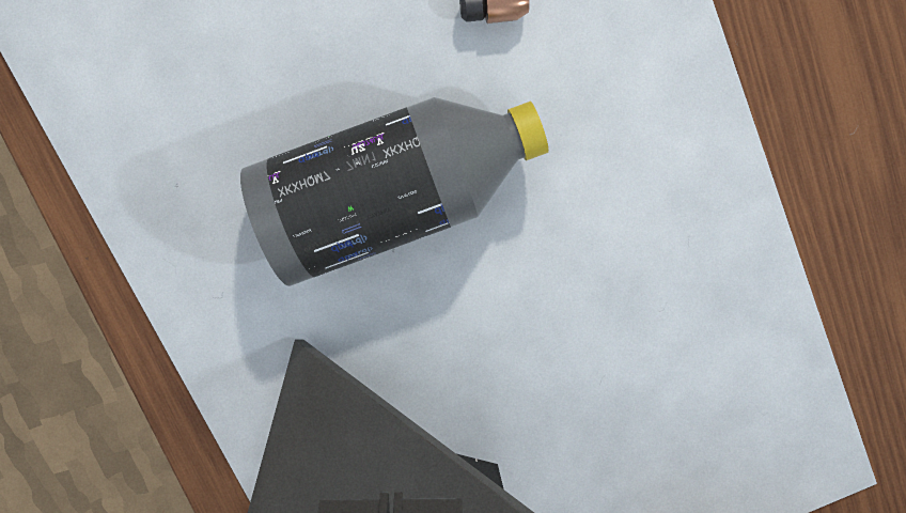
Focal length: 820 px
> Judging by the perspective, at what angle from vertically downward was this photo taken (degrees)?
13
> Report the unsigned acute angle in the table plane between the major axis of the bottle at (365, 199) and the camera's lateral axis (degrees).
20
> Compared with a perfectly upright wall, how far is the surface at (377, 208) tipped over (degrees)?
79
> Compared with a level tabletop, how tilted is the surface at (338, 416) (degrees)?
50
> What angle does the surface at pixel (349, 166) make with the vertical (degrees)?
58
